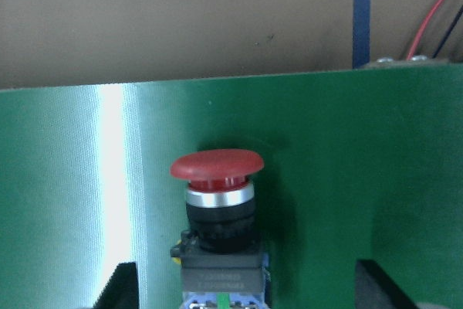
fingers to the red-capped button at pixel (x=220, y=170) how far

Around 4.8 centimeters, I'd say.

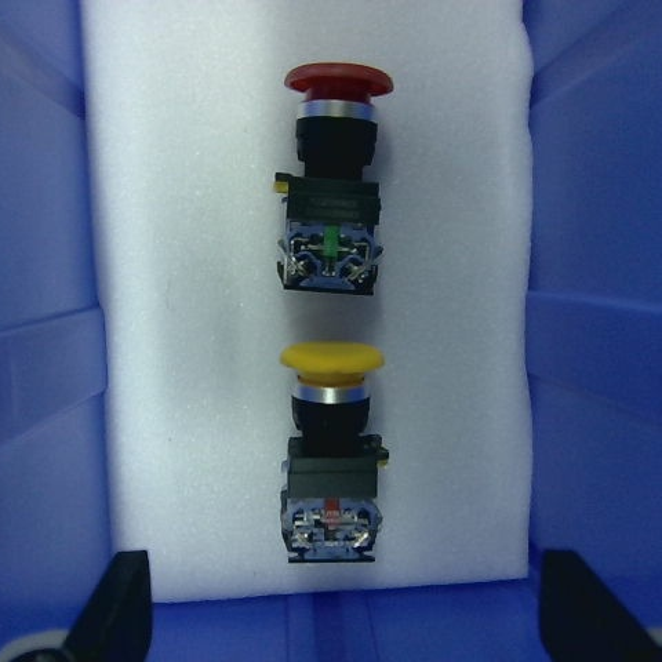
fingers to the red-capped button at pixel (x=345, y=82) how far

Around 15.1 centimeters, I'd say.

